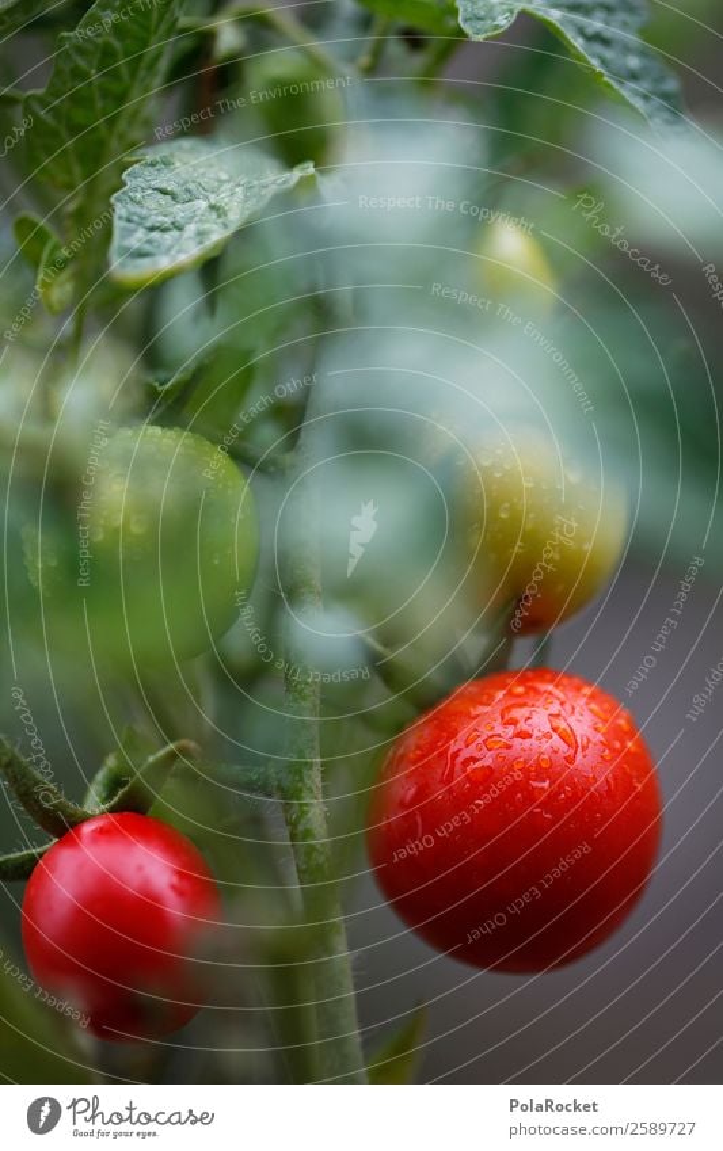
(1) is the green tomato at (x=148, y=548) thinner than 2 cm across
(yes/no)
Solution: no
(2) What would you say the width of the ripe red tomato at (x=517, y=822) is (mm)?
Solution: About 39 mm, judging by the image.
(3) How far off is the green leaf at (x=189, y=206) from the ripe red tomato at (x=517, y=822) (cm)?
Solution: Roughly 9.2 cm.
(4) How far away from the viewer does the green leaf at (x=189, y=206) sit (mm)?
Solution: Depth: 216 mm.
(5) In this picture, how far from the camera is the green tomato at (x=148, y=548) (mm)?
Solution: That's 229 mm.
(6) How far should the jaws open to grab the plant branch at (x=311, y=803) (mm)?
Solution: Close to 5 mm.
